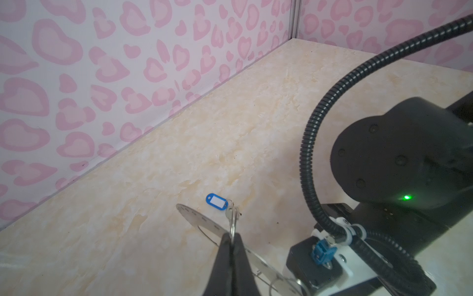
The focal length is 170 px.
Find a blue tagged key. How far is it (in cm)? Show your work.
Location: (217, 201)
Opposite edges: (206, 196), (227, 206)
Size in the image = sqrt((227 - 206)**2 + (206 - 196)**2) = 23 px
True size ~ 4.8 cm
Depth = focal length * true size / size in the image = 170 * 4.8 / 23 = 35.5 cm
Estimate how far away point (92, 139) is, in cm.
43.9
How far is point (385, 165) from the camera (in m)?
0.110
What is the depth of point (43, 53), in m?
0.318
